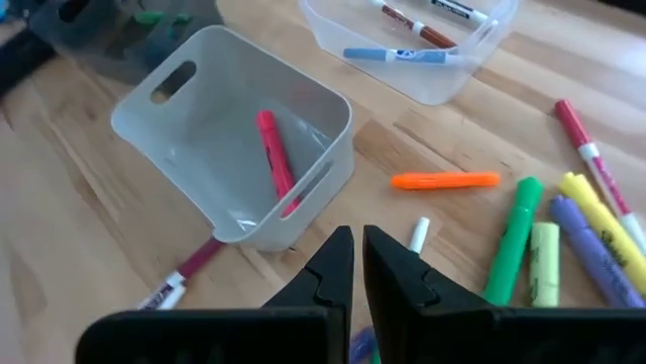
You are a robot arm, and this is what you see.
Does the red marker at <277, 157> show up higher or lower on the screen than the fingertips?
higher
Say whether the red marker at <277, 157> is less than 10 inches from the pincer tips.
yes
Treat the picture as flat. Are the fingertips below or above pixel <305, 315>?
above
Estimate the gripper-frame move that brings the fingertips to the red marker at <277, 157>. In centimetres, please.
6.1 centimetres to the left, 3.2 centimetres down, 20.7 centimetres forward
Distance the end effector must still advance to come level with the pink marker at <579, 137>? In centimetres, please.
roughly 17.2 centimetres
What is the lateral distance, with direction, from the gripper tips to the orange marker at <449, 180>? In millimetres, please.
91 millimetres to the right
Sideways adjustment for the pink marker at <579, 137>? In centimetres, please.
19.8 centimetres to the right
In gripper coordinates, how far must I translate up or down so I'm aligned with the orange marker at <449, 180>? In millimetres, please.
41 millimetres down
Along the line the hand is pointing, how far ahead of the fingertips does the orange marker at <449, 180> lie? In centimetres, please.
roughly 16.7 centimetres
